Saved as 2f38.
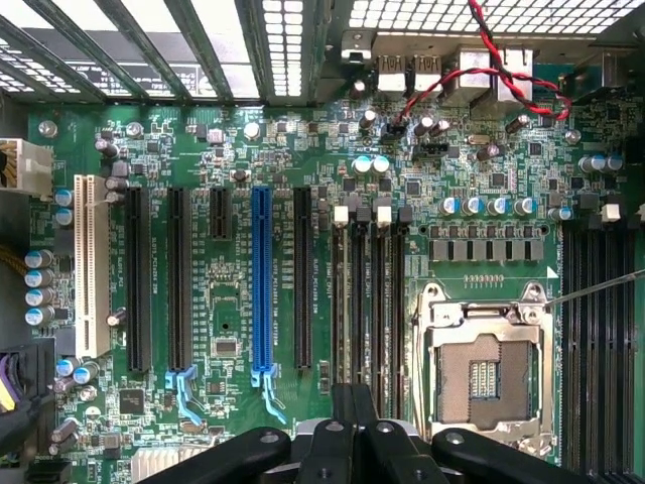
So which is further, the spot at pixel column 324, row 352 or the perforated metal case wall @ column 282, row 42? It would be the spot at pixel column 324, row 352.
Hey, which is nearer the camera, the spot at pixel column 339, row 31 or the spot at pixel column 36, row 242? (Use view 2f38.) The spot at pixel column 339, row 31, by the look of it.
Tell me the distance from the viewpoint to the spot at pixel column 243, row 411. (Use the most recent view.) Approximately 8.0 in.
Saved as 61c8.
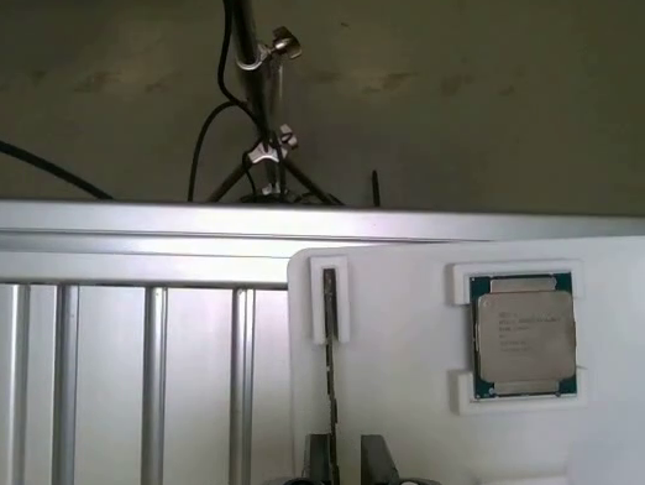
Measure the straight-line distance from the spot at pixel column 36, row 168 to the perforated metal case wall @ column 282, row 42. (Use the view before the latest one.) They're about 5.2 in apart.
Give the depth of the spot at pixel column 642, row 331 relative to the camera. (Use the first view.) About 8.6 in from the camera.
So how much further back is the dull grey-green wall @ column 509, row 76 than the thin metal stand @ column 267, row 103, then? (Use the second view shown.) 25.8 in, approximately.
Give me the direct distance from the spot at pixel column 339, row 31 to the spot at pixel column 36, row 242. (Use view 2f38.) Estimated: 7.0 in.
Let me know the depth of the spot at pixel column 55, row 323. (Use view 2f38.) Somewhere near 7.8 in.
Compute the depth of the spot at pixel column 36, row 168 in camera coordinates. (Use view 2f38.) It's roughly 7.2 in from the lens.
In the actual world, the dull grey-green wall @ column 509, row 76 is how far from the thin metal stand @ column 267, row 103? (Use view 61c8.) Approximately 33.8 in.
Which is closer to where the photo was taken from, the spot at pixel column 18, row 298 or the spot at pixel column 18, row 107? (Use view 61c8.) The spot at pixel column 18, row 298 is closer.
